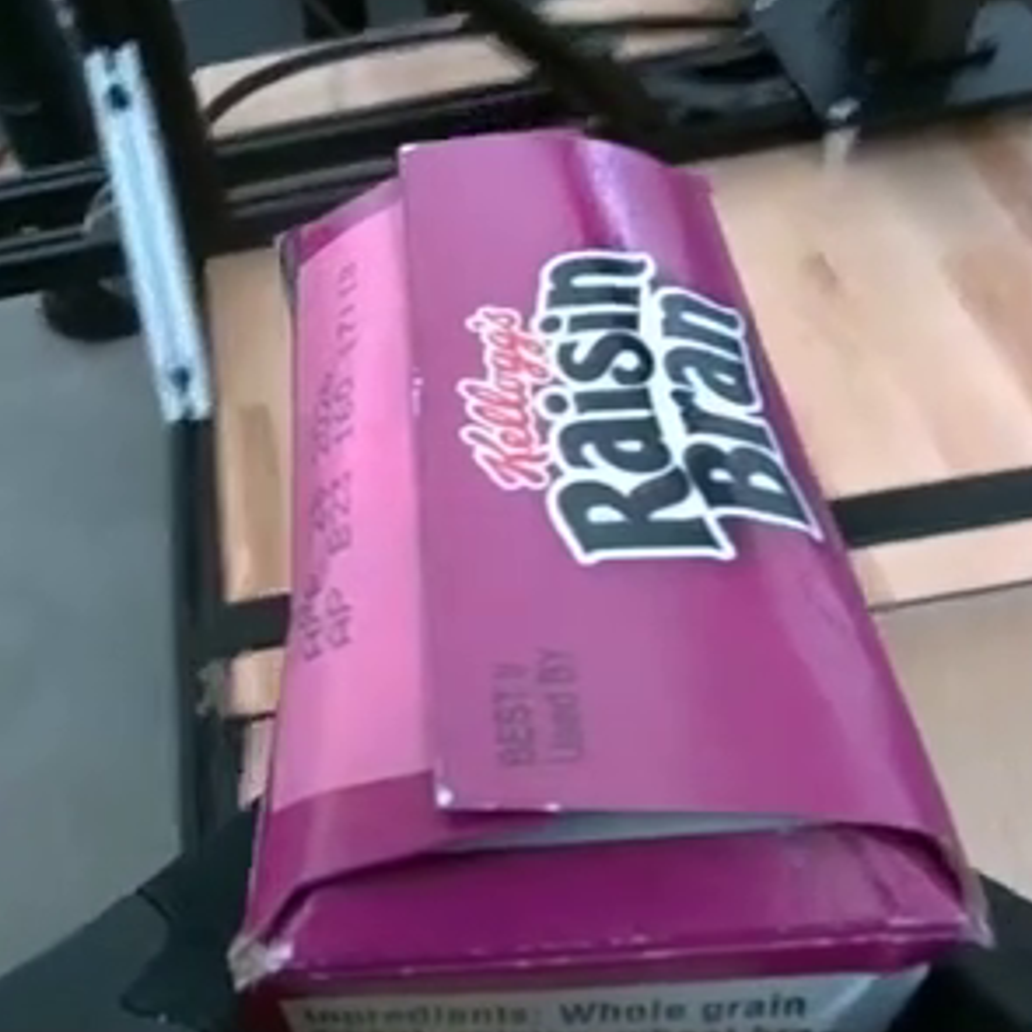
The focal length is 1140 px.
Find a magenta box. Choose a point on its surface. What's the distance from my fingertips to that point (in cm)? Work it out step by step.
Where the fingertips would meet: pixel (543, 800), depth ≈ 10.9 cm
Magenta box: pixel (578, 568), depth ≈ 7.3 cm
Ahead = object depth − fingertip depth = 7.3 − 10.9 = -3.6 cm
Right of the fingertips ≈ -0.1 cm
Down from the fingertips ≈ -2.1 cm
Straight-line distance = √(ahead² + right² + down²) = √((-3.6)² + (-0.1)² + (-2.1)²) = 4.2 cm
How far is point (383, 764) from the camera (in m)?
0.07
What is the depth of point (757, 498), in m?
0.08
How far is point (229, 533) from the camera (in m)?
0.45
